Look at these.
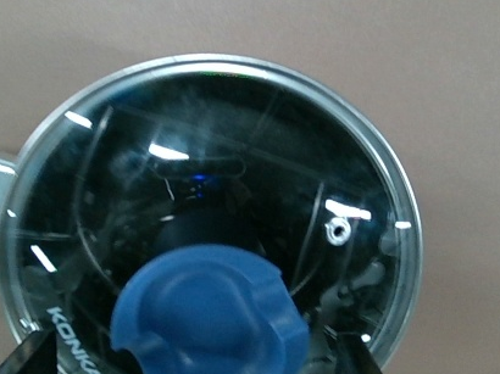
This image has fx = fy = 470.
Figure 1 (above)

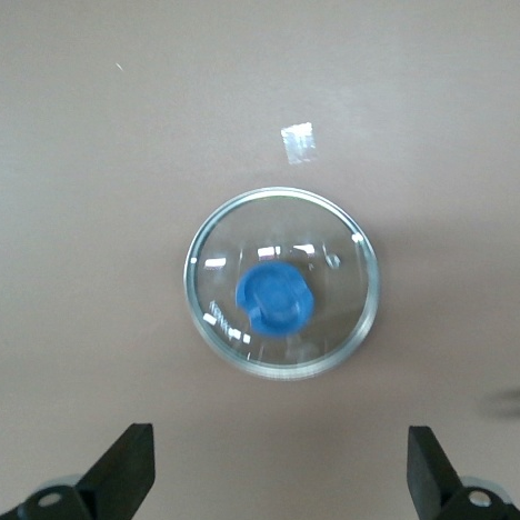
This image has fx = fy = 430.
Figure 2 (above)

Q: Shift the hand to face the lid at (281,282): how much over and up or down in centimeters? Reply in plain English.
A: You point straight at the lid at (281,282) after moving 1.2 centimetres left and 3.9 centimetres up.
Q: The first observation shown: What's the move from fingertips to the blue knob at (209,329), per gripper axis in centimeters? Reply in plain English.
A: Using the gripper's own axes, the move from the fingertips to the blue knob at (209,329) is 0.4 centimetres right, 1.2 centimetres up and 1.7 centimetres back.
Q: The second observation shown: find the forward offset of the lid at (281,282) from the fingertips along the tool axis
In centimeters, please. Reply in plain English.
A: The along-axis distance from the fingertips to the lid at (281,282) works out to 17.1 centimetres.
